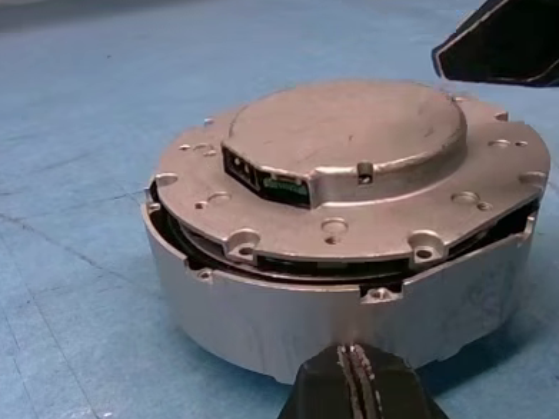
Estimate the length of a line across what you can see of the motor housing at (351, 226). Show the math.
True size ≈ 8.0 cm
Endpoints: (152, 251), (540, 203)
Size in pixels = sqrt((540 - 152)^2 + (251 - 203)^2) = 391 px
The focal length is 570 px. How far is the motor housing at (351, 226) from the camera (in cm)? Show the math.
Depth = focal length * true size / size in pixels = 570 * 8.0 / 391 = 11.7 cm
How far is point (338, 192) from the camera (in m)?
0.11
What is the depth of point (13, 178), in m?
0.23
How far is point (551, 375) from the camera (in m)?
0.13
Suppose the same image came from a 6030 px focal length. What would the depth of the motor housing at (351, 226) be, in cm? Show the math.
Depth = focal length * true size / size in pixels = 6030 * 8.0 / 391 = 123.4 cm
